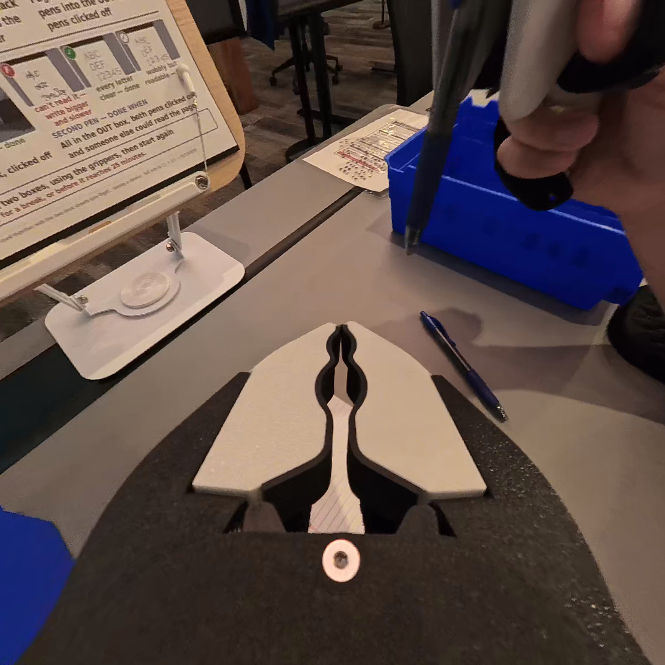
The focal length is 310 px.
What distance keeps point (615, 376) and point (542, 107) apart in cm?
27.6

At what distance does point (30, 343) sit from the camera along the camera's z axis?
39.8 centimetres

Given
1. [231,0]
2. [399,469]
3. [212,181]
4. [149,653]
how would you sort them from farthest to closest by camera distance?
[231,0], [212,181], [399,469], [149,653]

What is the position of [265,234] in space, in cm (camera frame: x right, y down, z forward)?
(-10.1, -14.8, 48.1)

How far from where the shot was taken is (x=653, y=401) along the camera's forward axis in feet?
0.879

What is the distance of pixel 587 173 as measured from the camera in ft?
0.521

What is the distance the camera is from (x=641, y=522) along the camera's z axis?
0.713 feet

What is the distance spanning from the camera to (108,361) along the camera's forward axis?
0.362 m

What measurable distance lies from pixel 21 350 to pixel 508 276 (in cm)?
60.0

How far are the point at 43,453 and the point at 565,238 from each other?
54.7 cm

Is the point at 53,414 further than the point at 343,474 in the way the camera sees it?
Yes

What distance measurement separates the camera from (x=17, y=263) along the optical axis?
0.821ft

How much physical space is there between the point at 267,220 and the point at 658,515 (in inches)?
21.68

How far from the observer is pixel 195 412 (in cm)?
8.1

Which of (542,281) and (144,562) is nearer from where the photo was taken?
(144,562)

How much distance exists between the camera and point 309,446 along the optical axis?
0.072 metres

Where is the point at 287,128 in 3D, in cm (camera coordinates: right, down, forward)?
(-34.0, -156.6, 245.7)

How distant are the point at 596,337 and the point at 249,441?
0.383 m

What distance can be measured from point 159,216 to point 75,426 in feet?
0.748

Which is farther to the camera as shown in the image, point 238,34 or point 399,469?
point 238,34

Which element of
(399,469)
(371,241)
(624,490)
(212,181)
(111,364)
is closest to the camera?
(399,469)

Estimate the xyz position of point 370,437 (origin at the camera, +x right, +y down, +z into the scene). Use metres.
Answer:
(0.009, 0.026, 0.074)

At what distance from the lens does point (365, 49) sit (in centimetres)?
340.2
